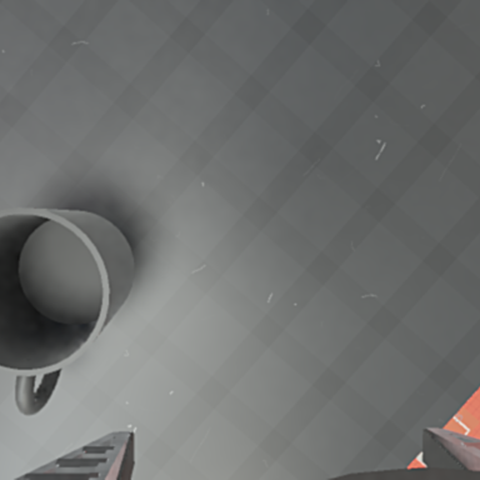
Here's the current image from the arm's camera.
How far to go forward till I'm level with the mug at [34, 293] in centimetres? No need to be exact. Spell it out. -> Twenty-one centimetres
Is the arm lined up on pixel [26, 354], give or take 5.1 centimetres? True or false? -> False
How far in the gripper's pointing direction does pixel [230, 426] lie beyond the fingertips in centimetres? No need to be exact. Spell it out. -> Twenty-one centimetres
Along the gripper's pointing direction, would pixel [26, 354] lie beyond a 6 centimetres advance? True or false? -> True
